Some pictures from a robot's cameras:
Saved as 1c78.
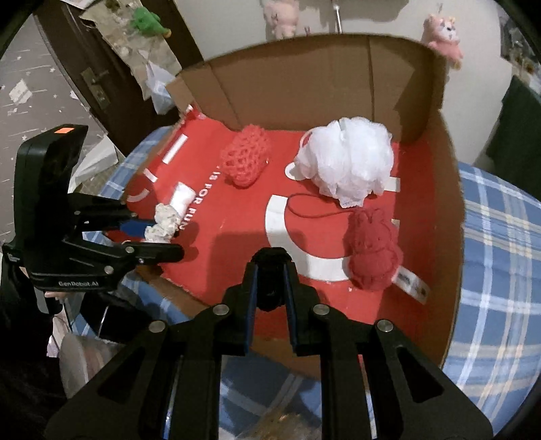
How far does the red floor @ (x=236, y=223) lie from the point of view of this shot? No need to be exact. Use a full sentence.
The z-distance from the camera to the red floor @ (x=236, y=223) is 23 cm.
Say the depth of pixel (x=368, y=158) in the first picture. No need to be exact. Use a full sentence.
The scene depth at pixel (x=368, y=158) in the first picture is 16 cm.
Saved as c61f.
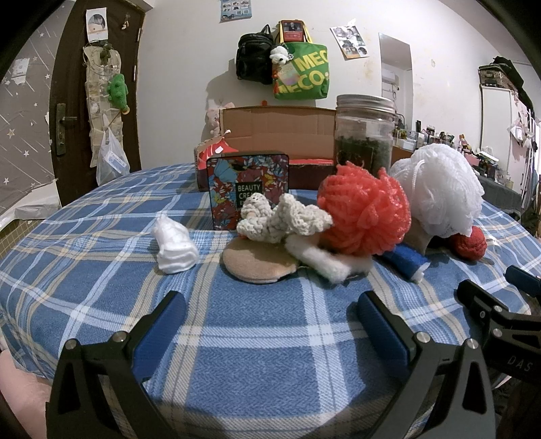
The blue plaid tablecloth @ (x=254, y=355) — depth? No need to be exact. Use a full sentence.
The blue plaid tablecloth @ (x=254, y=355) lies at roughly 8 cm from the camera.
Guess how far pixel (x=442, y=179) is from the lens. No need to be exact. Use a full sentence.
From the viewpoint of this photo, pixel (x=442, y=179) is 11 cm away.
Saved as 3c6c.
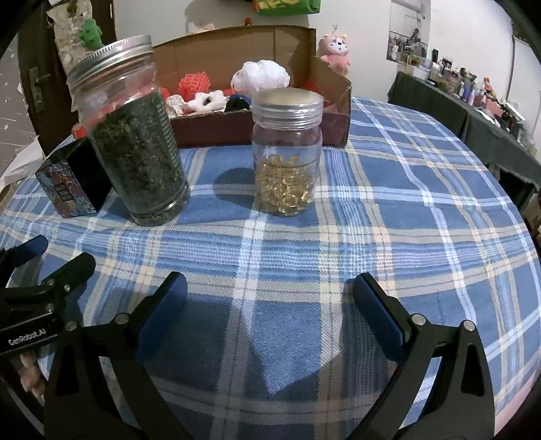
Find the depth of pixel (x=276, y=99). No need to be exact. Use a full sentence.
The camera is separated from pixel (x=276, y=99) by 10 cm.
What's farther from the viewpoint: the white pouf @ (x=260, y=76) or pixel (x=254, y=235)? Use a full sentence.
As for the white pouf @ (x=260, y=76) and pixel (x=254, y=235), the farther away is the white pouf @ (x=260, y=76).
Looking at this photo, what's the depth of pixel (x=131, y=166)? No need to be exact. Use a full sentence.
The picture puts pixel (x=131, y=166) at a depth of 10 cm.
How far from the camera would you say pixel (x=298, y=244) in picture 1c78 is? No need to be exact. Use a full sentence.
The distance between the lens and pixel (x=298, y=244) in picture 1c78 is 19 cm.
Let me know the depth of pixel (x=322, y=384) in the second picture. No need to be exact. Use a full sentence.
The range from the camera to pixel (x=322, y=384) in the second picture is 7 cm.
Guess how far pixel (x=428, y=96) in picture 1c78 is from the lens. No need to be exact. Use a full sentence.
Pixel (x=428, y=96) in picture 1c78 lies at roughly 15 cm from the camera.
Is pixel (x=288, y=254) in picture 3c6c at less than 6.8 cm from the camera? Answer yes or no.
no
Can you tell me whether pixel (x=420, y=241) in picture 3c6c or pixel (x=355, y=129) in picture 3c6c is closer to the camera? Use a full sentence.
For pixel (x=420, y=241) in picture 3c6c versus pixel (x=355, y=129) in picture 3c6c, closer to the camera is pixel (x=420, y=241) in picture 3c6c.
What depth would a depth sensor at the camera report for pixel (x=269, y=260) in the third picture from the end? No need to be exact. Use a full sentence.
Along the camera's viewing axis, pixel (x=269, y=260) in the third picture from the end is 13 cm out.
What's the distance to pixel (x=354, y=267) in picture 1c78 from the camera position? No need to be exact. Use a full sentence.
The scene depth at pixel (x=354, y=267) in picture 1c78 is 15 cm.
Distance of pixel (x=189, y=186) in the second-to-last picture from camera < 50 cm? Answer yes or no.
yes
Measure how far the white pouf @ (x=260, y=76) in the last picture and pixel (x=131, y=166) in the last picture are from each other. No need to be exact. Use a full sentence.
The segment joining the white pouf @ (x=260, y=76) in the last picture and pixel (x=131, y=166) in the last picture has a length of 26 cm.
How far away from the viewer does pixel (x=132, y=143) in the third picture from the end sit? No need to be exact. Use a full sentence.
Looking through the camera, pixel (x=132, y=143) in the third picture from the end is about 90 cm away.
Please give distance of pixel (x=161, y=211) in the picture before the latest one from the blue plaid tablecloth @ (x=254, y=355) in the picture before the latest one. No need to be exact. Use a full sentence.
The segment joining pixel (x=161, y=211) in the picture before the latest one and the blue plaid tablecloth @ (x=254, y=355) in the picture before the latest one has a length of 21 cm.
